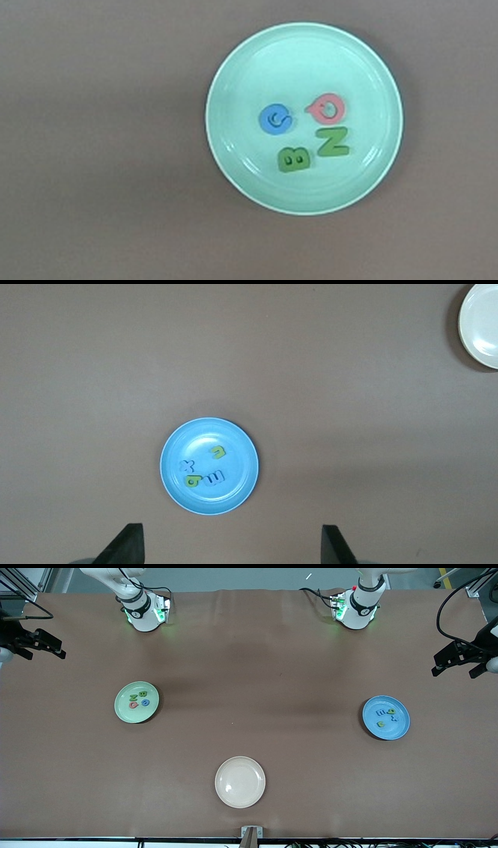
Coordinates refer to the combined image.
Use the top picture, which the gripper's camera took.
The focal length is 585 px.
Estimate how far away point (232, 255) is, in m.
0.639
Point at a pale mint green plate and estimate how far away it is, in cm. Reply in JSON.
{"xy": [241, 169], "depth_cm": 60.9}
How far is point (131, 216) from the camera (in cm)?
63.5
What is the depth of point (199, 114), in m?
0.613
